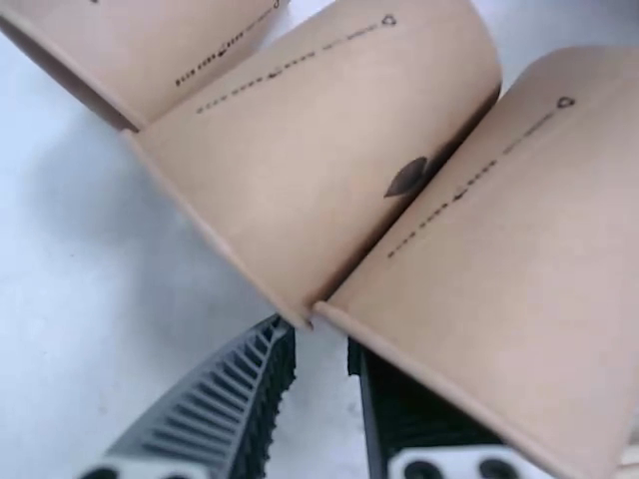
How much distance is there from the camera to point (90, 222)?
18.2cm

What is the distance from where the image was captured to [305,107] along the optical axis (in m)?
0.13

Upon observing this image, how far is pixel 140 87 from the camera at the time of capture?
121 millimetres

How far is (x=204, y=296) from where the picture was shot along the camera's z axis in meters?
0.17

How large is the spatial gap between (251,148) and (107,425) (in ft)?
0.38

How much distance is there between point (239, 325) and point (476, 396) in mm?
90

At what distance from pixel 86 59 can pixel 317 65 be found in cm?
6.0

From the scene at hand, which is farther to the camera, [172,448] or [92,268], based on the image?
[92,268]

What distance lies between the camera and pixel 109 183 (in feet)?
0.60

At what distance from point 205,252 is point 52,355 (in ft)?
0.24

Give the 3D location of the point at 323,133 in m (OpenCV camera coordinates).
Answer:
(0.001, -0.031, 0.129)

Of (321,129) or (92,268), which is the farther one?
(92,268)

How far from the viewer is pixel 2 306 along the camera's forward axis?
18.4cm

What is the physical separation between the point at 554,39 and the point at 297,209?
0.353 ft

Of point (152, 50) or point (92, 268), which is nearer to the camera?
point (152, 50)

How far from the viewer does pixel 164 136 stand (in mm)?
122

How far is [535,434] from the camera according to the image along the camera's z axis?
91 millimetres

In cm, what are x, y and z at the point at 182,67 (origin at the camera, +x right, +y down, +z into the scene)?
(-3.8, -4.8, 12.5)

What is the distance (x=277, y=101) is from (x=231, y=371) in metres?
0.08

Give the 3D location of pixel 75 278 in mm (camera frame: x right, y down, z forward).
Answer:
(-96, 15, 179)

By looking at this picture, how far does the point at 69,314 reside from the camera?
0.18 m
